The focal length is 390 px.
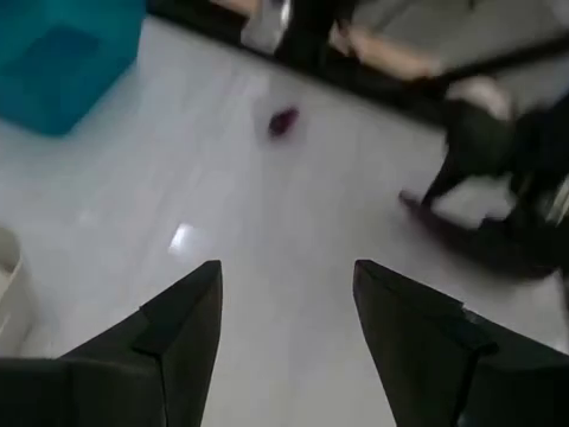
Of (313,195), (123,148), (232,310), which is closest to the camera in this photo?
(232,310)

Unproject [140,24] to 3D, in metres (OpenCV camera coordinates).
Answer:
(-0.159, -0.208, 0.410)

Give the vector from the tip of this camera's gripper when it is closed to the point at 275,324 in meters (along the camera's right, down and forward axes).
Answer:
(-0.009, 0.071, 0.206)

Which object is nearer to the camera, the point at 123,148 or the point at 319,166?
the point at 123,148

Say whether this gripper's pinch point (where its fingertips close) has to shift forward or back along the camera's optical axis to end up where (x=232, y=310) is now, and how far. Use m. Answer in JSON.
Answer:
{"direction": "forward", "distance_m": 0.201}

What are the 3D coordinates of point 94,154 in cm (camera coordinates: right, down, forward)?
(-18.2, -5.6, 35.4)

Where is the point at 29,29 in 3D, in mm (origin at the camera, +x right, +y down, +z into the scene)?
(-282, -204, 400)

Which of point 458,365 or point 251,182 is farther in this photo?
point 251,182

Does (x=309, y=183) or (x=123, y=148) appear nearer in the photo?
(x=123, y=148)

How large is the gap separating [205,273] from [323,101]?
44.1cm

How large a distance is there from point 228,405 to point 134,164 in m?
0.231

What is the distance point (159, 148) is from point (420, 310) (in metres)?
0.350

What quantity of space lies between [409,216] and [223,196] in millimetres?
204

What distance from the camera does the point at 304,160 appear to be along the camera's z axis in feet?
1.412

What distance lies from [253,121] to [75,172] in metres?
0.200

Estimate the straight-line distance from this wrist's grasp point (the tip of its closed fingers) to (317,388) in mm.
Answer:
221

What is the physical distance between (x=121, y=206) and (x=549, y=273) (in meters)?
0.421

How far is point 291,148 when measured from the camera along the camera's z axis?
436 millimetres

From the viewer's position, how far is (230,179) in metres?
0.385

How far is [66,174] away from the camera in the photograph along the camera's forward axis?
13.09 inches

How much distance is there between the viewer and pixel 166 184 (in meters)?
0.359

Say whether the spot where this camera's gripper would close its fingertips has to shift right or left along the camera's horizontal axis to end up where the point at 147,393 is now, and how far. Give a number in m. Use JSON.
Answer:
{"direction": "left", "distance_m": 0.020}

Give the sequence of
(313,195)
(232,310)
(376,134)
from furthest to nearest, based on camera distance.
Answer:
(376,134) > (313,195) > (232,310)

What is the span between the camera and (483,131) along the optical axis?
1.014 feet

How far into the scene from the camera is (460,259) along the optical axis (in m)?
0.416

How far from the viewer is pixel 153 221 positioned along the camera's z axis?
33.3 cm

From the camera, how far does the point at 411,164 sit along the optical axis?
1.580 feet
